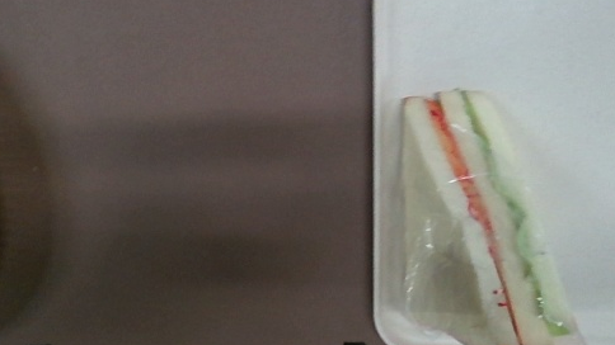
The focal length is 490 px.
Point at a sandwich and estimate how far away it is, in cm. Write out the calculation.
Pixel: (482, 280)
Opposite edges: (404, 256), (533, 211)
Span in pixels = sqrt((533 - 404)^2 + (256 - 211)^2) = 137 px
Real span ≈ 8.2 cm
Distance = focal length * real span / span in pixels = 490 * 8.2 / 137 = 29.3 cm
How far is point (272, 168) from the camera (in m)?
0.331
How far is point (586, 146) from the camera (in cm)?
28.7
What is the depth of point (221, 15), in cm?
31.2
